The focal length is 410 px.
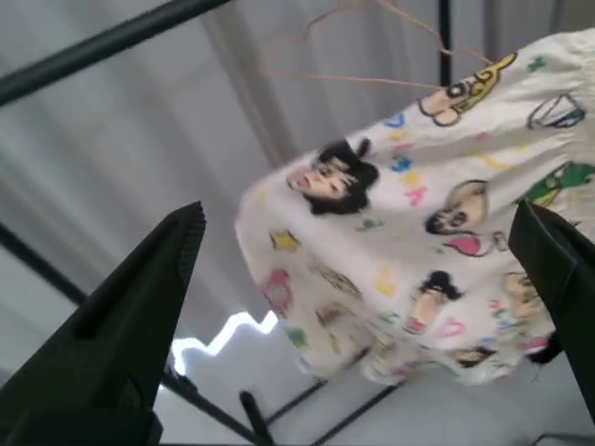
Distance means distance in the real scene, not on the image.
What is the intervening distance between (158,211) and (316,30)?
621mm

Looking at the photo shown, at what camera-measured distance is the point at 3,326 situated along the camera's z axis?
107.9 cm

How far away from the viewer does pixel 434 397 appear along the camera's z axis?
112.1 centimetres

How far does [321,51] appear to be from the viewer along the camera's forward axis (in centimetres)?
106.7

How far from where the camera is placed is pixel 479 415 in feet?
3.469

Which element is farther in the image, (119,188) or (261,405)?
(261,405)

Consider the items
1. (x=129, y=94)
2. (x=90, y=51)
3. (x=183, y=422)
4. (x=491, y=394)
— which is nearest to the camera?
(x=90, y=51)

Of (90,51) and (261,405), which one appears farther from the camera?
(261,405)

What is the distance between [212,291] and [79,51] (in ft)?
3.335

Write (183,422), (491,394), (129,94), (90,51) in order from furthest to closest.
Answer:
(183,422), (491,394), (129,94), (90,51)

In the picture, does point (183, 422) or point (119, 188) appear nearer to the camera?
point (119, 188)

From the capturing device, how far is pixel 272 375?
1.310 m

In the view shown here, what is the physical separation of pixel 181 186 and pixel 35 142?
33.0 cm

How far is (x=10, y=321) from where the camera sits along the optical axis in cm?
108.1

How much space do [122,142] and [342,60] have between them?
1.978 ft

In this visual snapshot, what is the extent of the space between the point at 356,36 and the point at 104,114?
2.164 feet

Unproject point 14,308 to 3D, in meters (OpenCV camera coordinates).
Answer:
(-0.714, 0.218, 1.064)

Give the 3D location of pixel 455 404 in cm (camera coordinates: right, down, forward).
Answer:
(43.8, 50.5, 109.3)

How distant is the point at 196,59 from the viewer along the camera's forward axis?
94.2 centimetres

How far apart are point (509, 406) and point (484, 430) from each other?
0.312 ft

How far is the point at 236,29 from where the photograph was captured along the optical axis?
947 mm

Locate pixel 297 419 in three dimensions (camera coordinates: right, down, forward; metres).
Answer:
(0.000, 0.583, 1.198)

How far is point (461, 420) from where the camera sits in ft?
3.488
